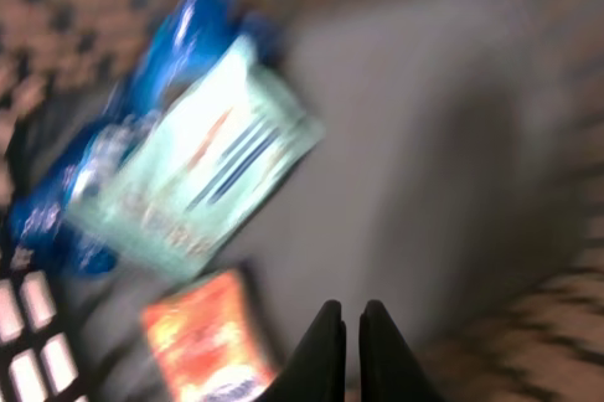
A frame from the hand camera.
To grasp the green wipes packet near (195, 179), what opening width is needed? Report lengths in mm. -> 72
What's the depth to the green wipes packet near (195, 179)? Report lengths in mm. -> 223
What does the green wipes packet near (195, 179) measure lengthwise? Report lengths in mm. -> 146
